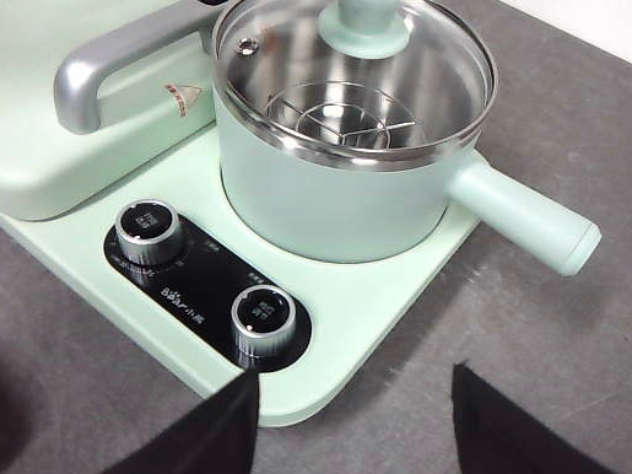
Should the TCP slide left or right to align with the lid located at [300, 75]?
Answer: Left
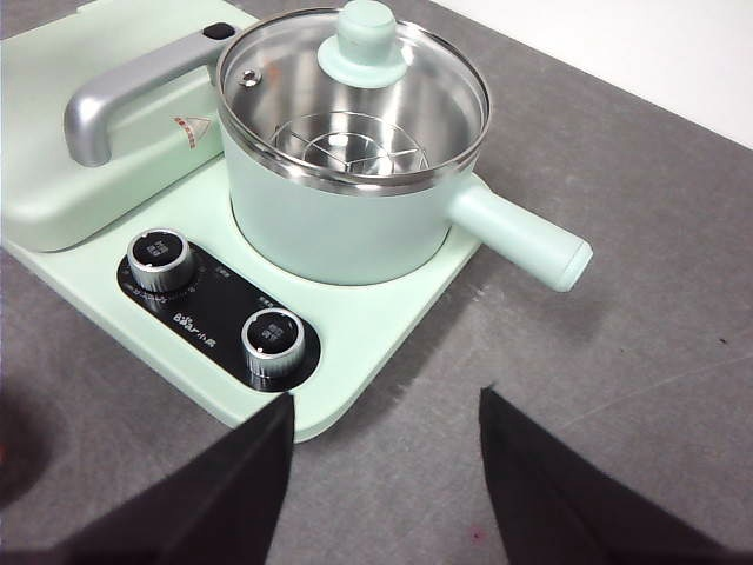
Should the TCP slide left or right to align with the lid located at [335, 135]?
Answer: Left
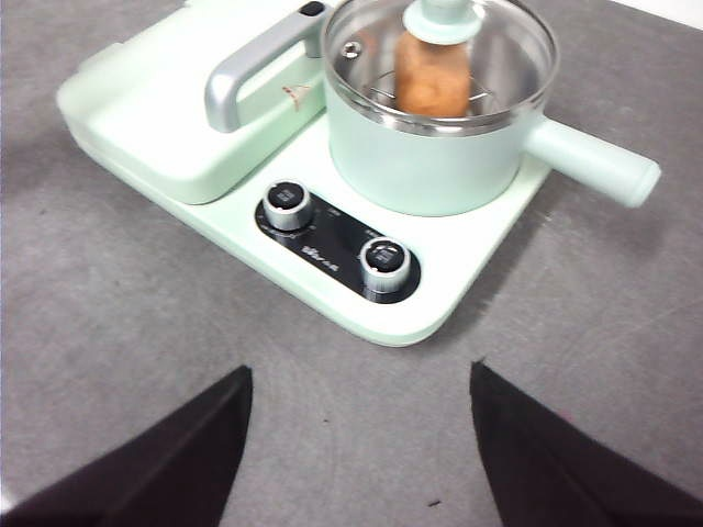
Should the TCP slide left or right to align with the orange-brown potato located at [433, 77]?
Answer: Right
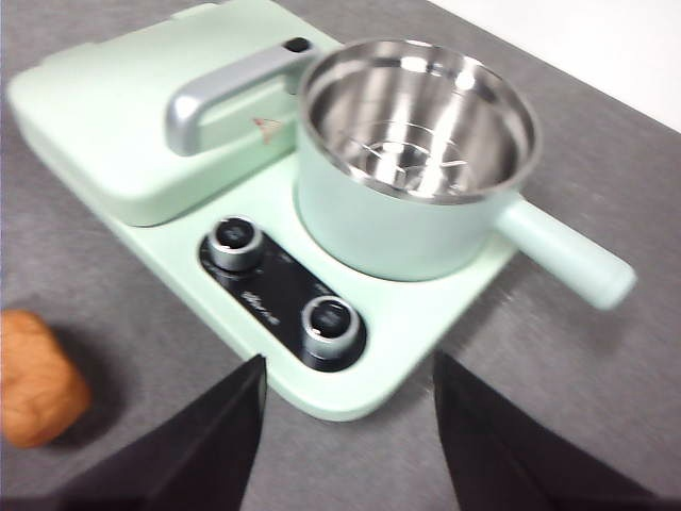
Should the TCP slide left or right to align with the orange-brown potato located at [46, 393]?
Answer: Left
